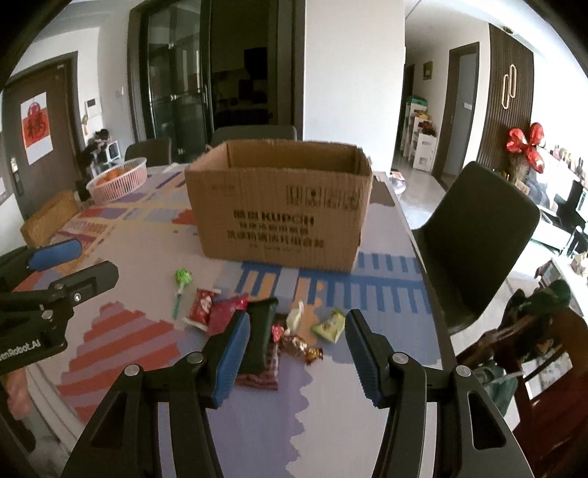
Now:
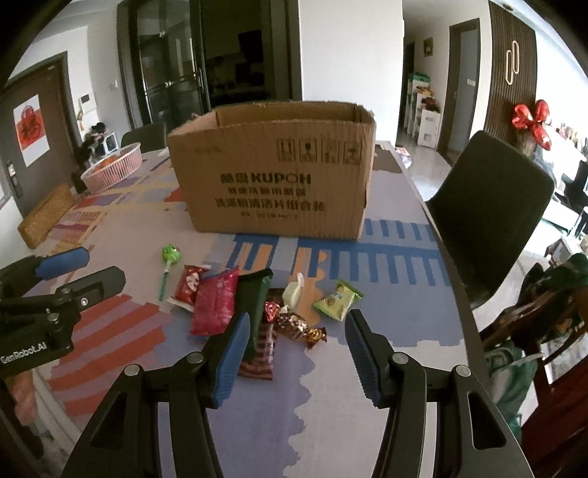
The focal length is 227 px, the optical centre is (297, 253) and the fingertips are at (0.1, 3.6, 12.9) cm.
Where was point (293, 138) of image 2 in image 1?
[301, 185]
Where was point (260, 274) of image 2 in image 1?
[268, 301]
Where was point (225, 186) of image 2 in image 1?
[236, 220]
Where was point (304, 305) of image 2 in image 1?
[304, 329]
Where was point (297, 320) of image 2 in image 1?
[299, 341]
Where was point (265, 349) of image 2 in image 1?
[271, 364]
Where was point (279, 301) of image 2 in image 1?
[283, 324]
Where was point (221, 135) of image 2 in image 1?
[237, 177]
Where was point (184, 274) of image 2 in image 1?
[197, 297]
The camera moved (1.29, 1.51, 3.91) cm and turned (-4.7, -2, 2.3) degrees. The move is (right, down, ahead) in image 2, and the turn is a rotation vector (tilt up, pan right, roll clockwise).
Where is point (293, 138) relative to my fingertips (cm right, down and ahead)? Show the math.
Same point in image 1: (301, 185)
Lens distortion: too large to triangulate
Estimated depth ≈ 19.5 cm
Right of the camera ≈ -0.4 cm
Down from the camera ≈ -10.8 cm
From the fingertips = (right, down, depth) - fingertips = (-0.4, -10.8, 19.5) - (0.1, 3.6, 12.9) = (-0.5, -14.4, 6.6) cm
Would closing now pinch that exact spot? no
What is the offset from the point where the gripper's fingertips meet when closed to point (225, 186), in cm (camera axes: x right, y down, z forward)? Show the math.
Same point in image 1: (236, 220)
Lens distortion: too large to triangulate
Estimated depth ≈ 24.7 cm
Right of the camera ≈ -8.4 cm
Down from the camera ≈ -7.8 cm
From the fingertips = (right, down, depth) - fingertips = (-8.4, -7.8, 24.7) - (0.1, 3.6, 12.9) = (-8.5, -11.4, 11.8) cm
Would closing now pinch that exact spot? no
